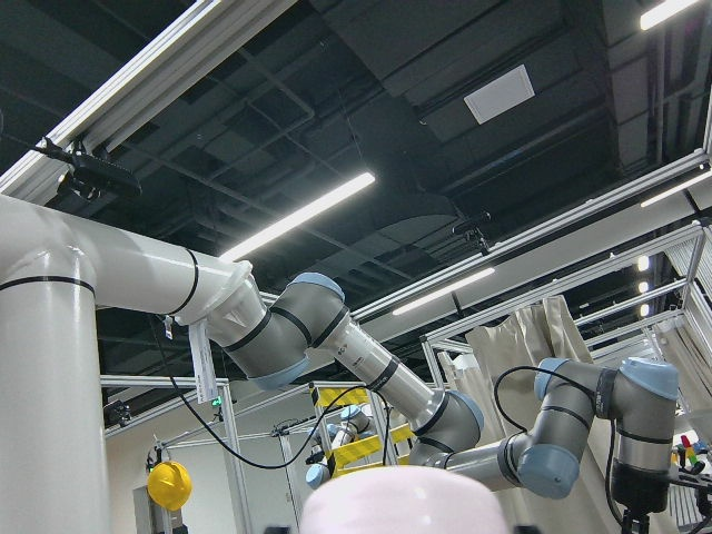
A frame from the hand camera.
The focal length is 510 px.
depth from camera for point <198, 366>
Estimated at 894 mm.
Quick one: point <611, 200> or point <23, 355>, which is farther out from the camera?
Looks like point <611, 200>.
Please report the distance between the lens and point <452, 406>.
1065 mm.
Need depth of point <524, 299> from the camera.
Its depth is about 2102 mm.
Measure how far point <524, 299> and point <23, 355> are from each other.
Approximately 1849 mm.
